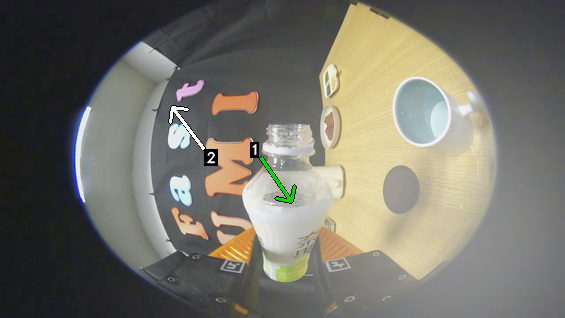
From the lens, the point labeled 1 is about 7.7cm away.
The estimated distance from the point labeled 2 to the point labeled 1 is 126.1cm.
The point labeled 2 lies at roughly 78.6cm from the camera.
